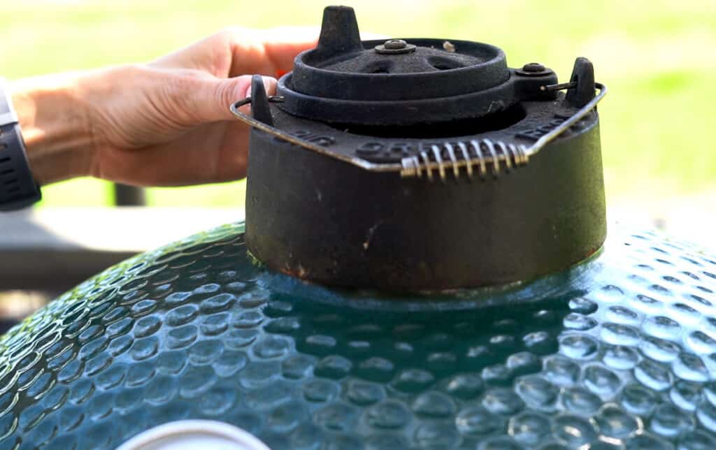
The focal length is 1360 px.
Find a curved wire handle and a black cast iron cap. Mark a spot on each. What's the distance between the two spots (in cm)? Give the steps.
Curved wire handle: pixel (426, 163), depth ≈ 62.1 cm
Black cast iron cap: pixel (421, 163), depth ≈ 62.2 cm
Difference across the image ≈ 0.3 cm
Depth difference = 62.2 − 62.1 = 0.1 cm
Distance = √(difference across the image² + depth difference²) = √(0.3² + 0.1²) = 0.3 cm
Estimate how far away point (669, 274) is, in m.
0.69
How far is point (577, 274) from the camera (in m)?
0.67
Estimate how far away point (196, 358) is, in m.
0.63
